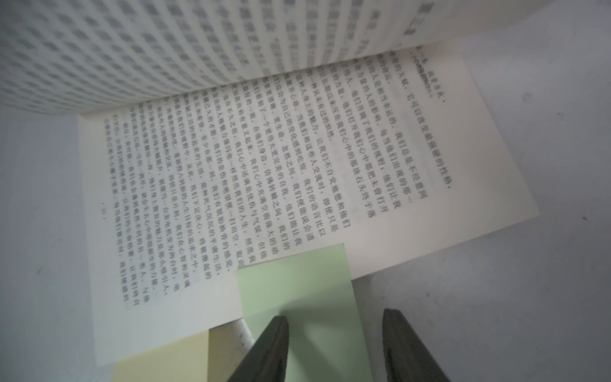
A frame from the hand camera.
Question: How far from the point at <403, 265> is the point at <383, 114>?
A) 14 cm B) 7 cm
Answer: B)

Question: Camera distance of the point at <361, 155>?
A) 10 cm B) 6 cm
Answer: A)

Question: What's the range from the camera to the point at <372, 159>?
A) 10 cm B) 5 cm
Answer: A)

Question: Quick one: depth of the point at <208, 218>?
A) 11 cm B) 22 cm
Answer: A)

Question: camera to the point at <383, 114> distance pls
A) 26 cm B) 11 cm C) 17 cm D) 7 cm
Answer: B)

